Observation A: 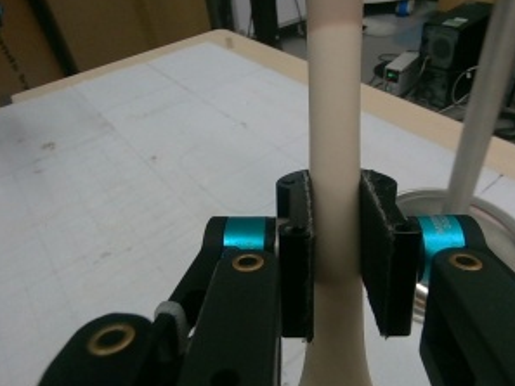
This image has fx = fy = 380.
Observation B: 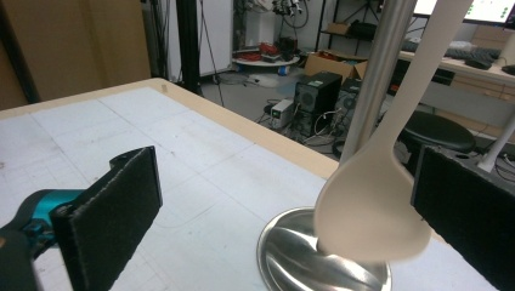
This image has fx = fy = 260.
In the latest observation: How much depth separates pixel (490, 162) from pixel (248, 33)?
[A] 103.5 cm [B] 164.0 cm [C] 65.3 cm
[B]
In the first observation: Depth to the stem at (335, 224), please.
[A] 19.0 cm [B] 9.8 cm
[B]
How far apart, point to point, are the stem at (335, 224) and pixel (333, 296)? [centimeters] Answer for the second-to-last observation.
2.0 cm
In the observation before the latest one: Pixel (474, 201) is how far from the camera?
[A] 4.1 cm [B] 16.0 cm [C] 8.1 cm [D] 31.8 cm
[D]
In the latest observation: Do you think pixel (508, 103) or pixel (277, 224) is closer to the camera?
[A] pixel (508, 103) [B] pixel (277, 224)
[B]
